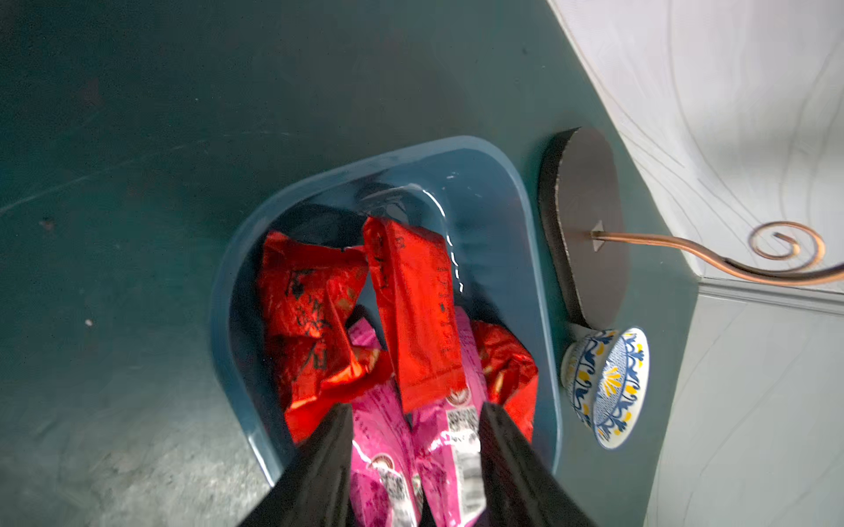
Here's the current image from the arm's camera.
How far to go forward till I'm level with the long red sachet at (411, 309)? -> Roughly 5.9 cm.
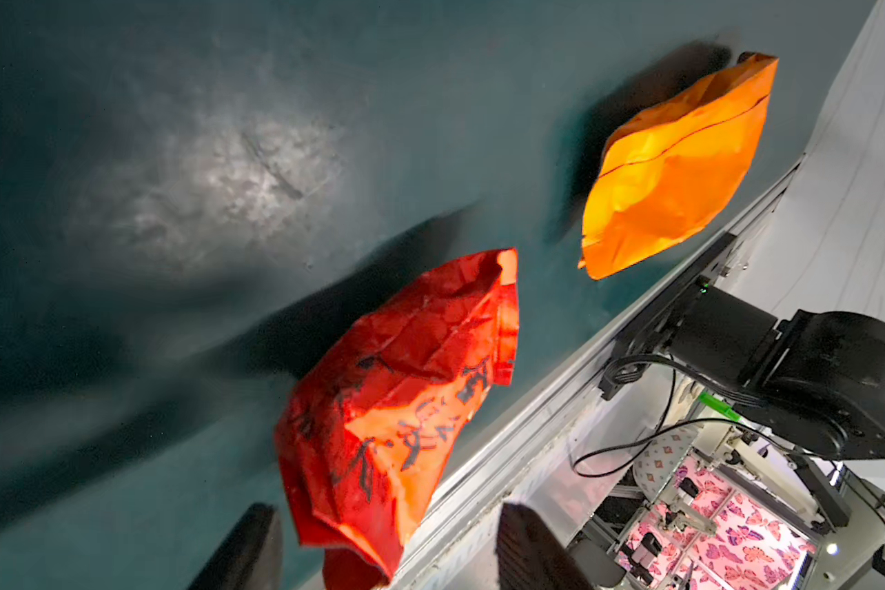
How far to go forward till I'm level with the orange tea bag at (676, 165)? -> Roughly 11.8 cm.
